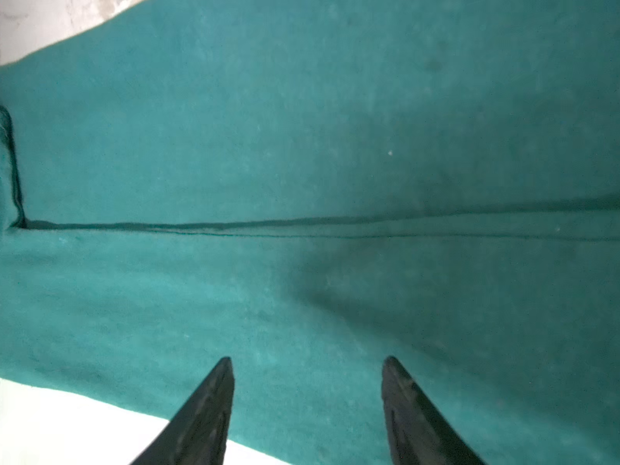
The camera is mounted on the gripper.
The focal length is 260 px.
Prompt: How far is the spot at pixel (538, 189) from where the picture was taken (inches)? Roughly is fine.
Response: Roughly 4 inches.

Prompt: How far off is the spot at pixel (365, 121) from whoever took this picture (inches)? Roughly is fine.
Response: Roughly 5 inches.

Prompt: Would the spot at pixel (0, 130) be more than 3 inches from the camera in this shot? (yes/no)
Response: Yes.

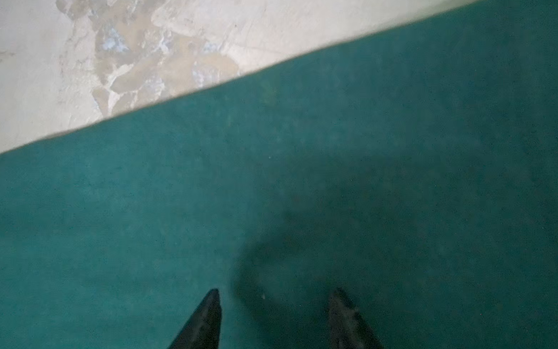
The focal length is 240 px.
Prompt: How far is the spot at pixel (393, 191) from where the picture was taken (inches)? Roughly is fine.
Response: Roughly 4 inches.

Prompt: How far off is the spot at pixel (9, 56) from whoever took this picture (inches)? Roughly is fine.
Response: Roughly 7 inches.

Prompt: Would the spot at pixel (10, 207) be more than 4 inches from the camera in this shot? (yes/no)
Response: Yes.

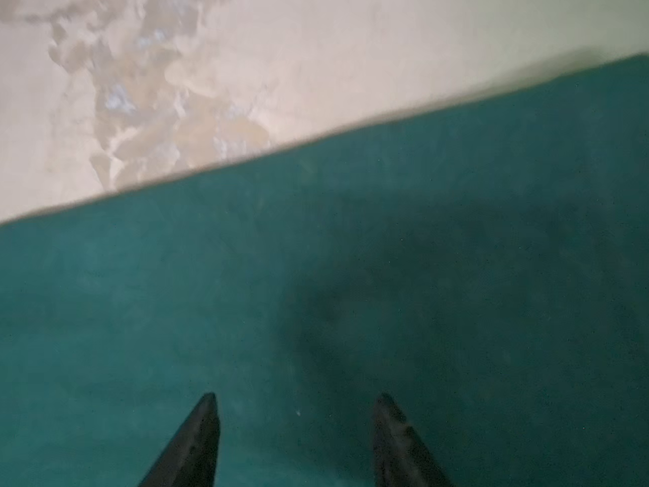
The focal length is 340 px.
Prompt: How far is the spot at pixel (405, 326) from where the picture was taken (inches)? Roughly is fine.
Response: Roughly 5 inches.

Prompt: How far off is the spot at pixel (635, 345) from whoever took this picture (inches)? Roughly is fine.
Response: Roughly 4 inches.

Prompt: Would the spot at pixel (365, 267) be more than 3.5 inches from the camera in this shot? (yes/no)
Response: Yes.

